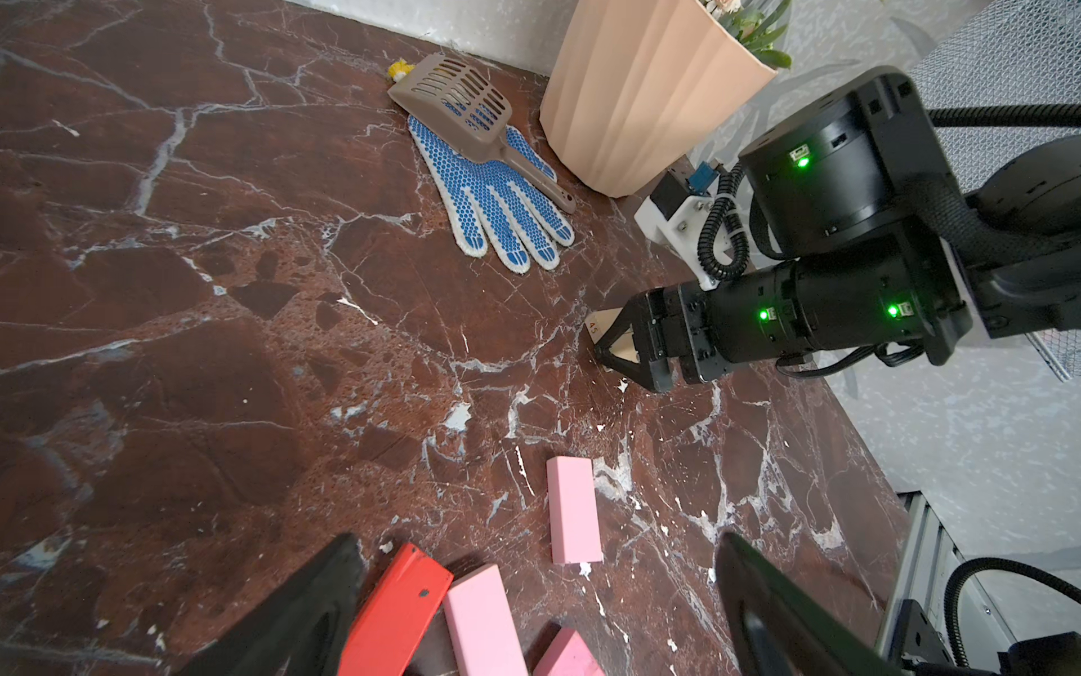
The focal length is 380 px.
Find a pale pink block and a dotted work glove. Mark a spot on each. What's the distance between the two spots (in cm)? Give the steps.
Pale pink block: at (474, 604), depth ≈ 19.4 cm
Dotted work glove: at (493, 203), depth ≈ 34.4 cm
Gap in the image plane ≈ 24.1 cm
Depth gap = 34.4 - 19.4 = 15.0 cm
Total distance = √(gap in the image plane² + depth gap²) = √(24.1² + 15.0²) = 28.4 cm
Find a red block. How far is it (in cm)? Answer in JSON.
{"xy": [400, 609], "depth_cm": 17.8}
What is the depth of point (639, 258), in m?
0.441
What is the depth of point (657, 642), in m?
0.253
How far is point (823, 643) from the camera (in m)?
0.061
